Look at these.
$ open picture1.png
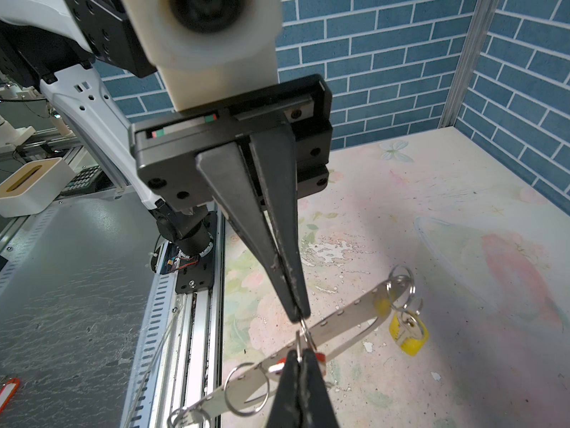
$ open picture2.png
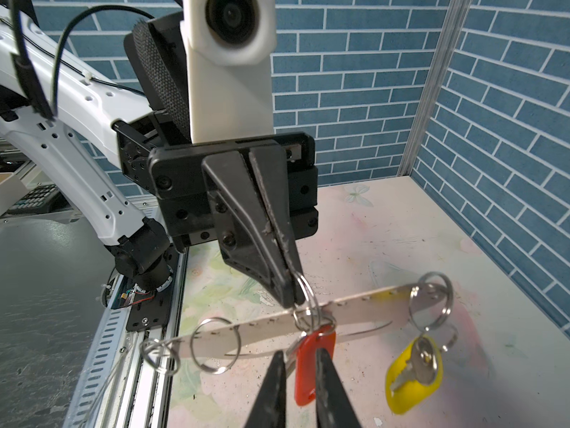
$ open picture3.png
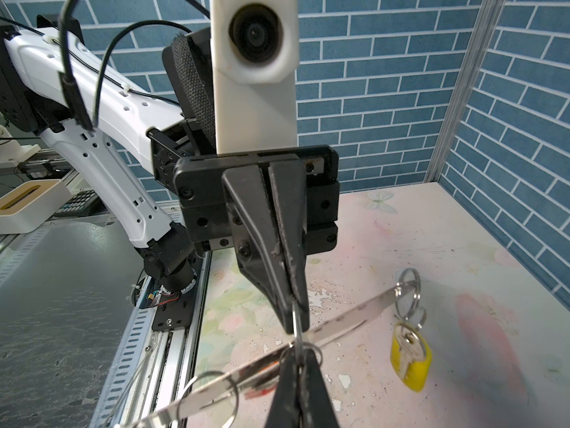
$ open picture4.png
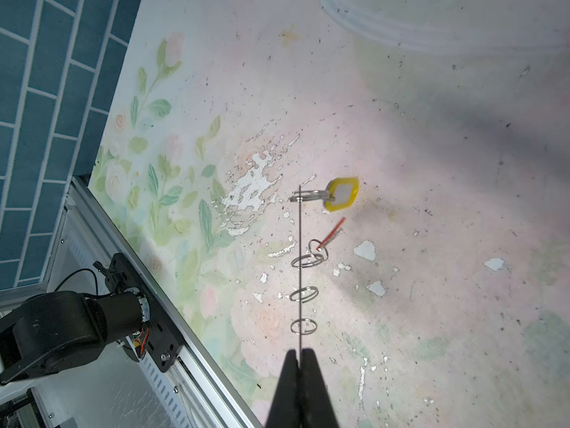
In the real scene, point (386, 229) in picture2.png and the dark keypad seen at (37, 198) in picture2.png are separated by 0.984 m, point to point.
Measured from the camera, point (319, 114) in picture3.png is 0.665 m away.
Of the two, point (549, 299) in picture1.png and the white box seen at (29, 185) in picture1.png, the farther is the white box seen at (29, 185) in picture1.png.
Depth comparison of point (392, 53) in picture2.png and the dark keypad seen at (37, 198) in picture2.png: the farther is the dark keypad seen at (37, 198) in picture2.png.
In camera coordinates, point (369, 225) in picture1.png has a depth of 0.513 m.
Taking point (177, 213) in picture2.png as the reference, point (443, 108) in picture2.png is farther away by 0.543 m.
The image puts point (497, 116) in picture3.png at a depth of 0.573 m.
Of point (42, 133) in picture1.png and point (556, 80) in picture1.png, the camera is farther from point (42, 133) in picture1.png.
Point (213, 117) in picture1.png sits 0.115 m from the camera.
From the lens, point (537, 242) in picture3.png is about 0.502 m away.
